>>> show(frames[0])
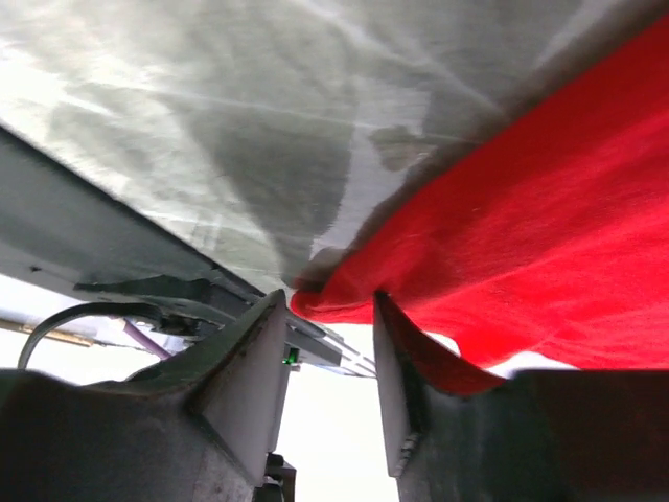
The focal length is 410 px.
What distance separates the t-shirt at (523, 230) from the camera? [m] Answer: 0.080 m
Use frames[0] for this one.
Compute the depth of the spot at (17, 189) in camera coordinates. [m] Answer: 0.101 m
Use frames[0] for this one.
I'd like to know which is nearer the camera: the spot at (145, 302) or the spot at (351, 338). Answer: the spot at (145, 302)
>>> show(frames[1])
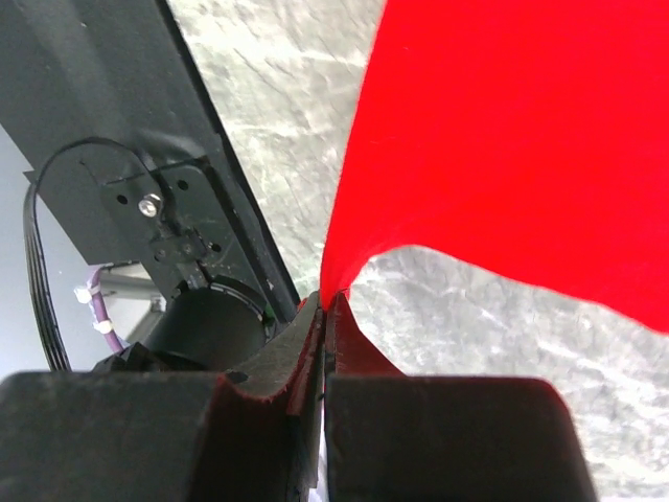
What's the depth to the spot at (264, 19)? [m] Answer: 0.172 m
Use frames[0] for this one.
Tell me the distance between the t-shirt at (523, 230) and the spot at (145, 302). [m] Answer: 0.164 m
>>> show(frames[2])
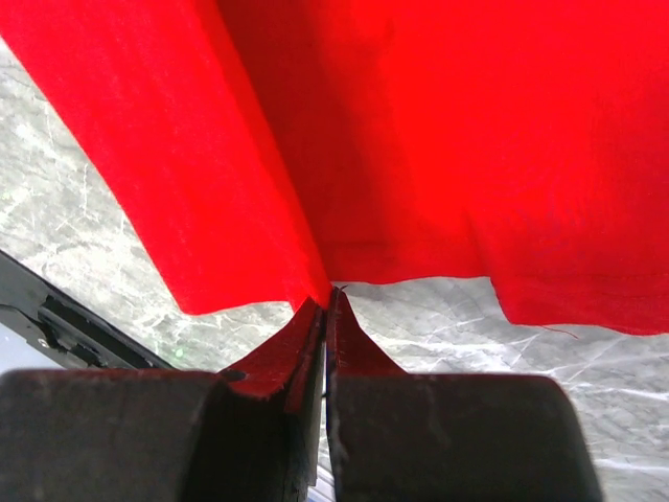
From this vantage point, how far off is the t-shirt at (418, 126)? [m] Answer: 0.124 m
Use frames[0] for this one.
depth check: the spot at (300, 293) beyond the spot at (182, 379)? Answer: yes
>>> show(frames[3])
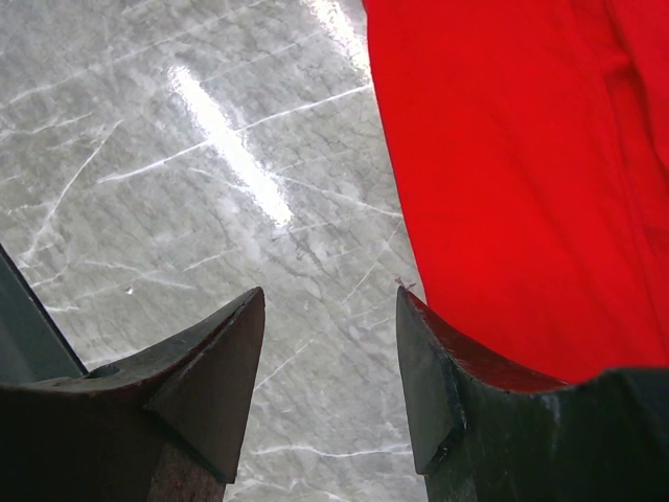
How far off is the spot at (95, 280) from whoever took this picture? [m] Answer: 0.308 m
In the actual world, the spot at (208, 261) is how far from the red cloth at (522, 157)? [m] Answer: 0.211 m
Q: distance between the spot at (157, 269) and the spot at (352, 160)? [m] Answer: 0.161 m
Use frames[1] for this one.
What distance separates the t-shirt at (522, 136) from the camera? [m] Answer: 0.177 m
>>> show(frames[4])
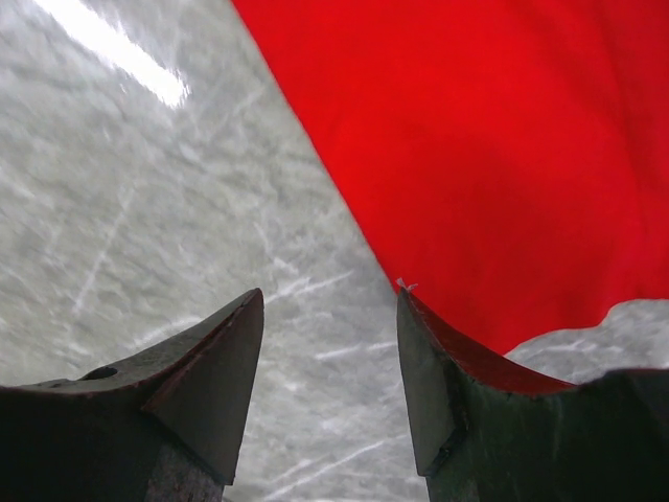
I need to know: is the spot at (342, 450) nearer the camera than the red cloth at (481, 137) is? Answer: no
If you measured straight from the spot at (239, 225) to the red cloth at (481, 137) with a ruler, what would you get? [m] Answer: 0.115 m
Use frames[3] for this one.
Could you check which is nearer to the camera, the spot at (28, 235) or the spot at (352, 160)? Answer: the spot at (352, 160)
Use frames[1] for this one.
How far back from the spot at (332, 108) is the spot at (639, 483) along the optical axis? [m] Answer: 0.130 m
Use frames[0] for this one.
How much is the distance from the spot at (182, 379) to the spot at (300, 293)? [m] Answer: 0.089 m
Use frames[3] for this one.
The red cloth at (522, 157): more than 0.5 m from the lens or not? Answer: no
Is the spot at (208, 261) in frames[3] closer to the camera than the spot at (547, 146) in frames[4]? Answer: no
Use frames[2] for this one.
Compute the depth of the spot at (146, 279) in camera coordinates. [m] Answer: 0.237 m
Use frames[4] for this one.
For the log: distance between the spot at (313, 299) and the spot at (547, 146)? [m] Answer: 0.130 m
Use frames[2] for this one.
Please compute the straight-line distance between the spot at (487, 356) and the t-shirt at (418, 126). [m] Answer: 0.108 m
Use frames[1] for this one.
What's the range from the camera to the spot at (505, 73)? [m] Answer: 0.163 m
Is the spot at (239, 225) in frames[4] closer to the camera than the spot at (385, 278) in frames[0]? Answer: no
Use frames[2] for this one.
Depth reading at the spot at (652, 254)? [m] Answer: 0.119 m
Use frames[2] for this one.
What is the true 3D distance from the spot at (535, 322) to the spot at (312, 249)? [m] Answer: 0.085 m
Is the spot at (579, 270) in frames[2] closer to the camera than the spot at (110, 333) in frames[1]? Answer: yes
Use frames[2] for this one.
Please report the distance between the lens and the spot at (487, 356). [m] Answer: 0.178 m
